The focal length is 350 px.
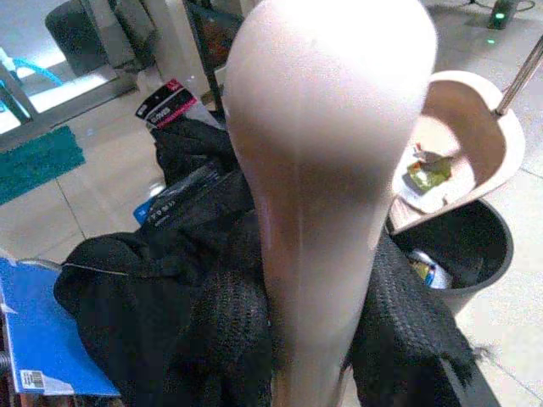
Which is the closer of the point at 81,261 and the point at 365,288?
the point at 365,288

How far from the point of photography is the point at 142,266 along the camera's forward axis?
53.8cm

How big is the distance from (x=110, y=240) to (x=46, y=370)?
20.1 cm

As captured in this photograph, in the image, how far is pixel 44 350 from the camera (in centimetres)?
47.6

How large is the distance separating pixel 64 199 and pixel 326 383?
1.339 meters

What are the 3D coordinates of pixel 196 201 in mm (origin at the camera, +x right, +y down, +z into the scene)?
(-175, -8, 781)

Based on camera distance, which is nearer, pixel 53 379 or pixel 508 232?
pixel 53 379

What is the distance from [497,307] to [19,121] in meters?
1.798

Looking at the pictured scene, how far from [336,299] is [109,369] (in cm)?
51.5

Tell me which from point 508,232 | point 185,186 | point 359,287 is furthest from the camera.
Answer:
point 185,186

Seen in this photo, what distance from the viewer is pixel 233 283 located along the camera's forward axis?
0.204 ft

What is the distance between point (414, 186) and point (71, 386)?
61.1 cm

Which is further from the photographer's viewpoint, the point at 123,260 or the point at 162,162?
the point at 162,162

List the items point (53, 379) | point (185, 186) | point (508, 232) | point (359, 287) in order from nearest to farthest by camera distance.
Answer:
1. point (359, 287)
2. point (53, 379)
3. point (508, 232)
4. point (185, 186)

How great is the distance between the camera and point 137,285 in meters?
0.518

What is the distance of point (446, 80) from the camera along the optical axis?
1.910ft

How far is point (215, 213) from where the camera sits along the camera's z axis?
761 mm

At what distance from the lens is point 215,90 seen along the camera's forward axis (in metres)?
1.138

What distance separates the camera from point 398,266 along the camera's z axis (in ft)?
0.223

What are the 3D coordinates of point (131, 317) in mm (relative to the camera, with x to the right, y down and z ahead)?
(-203, 160, 491)

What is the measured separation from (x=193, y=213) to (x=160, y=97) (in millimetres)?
293

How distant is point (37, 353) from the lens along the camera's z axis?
468 mm

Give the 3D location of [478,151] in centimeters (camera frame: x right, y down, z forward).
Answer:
(34.2, -9.0, 57.6)
